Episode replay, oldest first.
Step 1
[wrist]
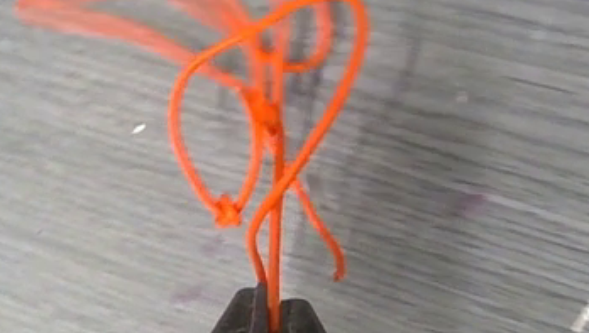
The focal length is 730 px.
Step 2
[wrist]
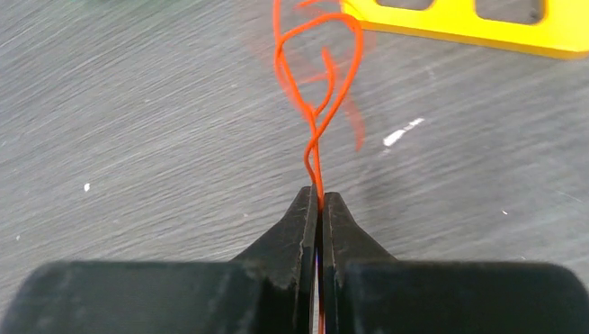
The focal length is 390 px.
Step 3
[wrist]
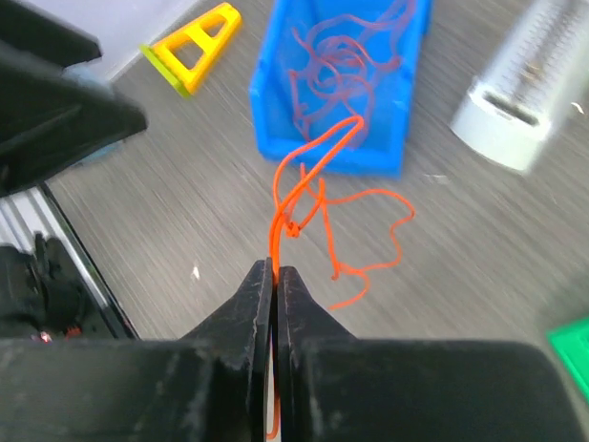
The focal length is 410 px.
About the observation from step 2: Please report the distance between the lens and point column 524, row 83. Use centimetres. around 19.4 cm
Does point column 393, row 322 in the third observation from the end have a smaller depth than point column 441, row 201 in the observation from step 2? yes
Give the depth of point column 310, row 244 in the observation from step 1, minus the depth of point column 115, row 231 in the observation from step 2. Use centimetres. -12.2 cm
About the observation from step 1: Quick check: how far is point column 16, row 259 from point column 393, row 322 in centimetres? around 10.3 cm
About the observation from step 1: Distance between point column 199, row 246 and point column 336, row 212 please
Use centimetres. around 3.6 cm
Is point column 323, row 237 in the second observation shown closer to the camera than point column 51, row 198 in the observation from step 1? yes
